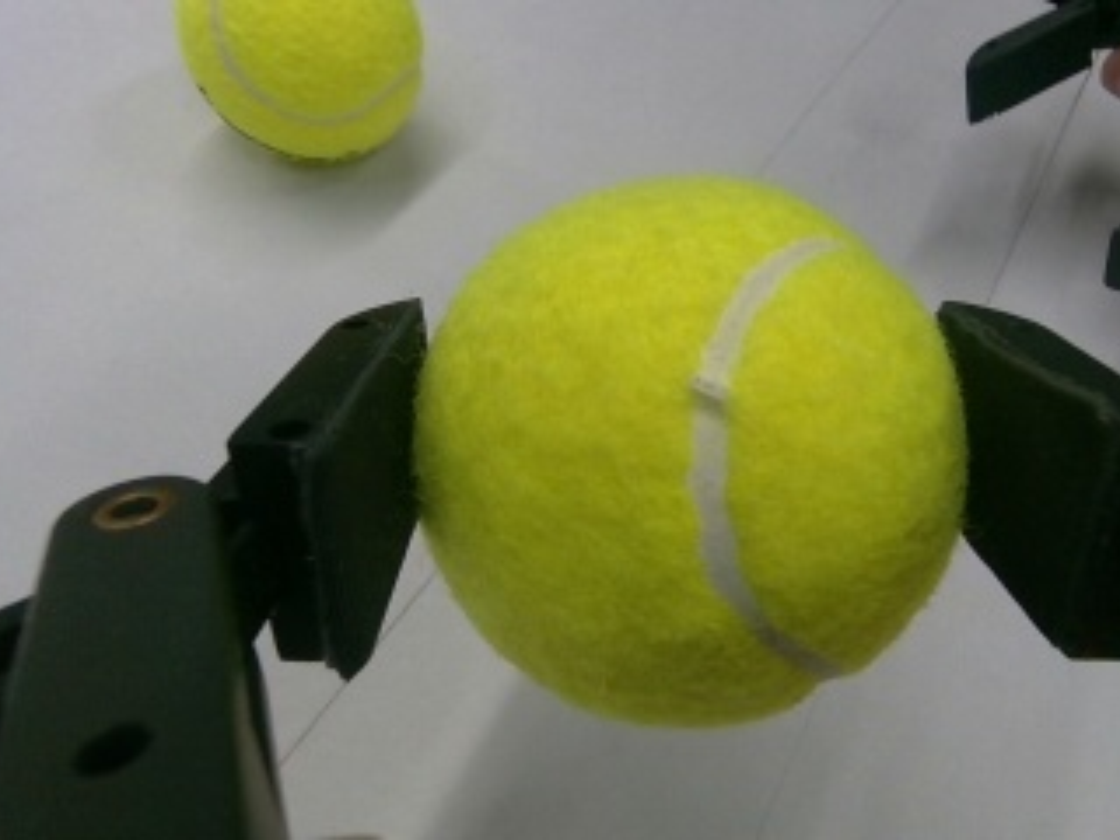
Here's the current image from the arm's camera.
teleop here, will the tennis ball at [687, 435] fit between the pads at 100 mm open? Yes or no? yes
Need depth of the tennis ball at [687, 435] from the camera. ~77 mm
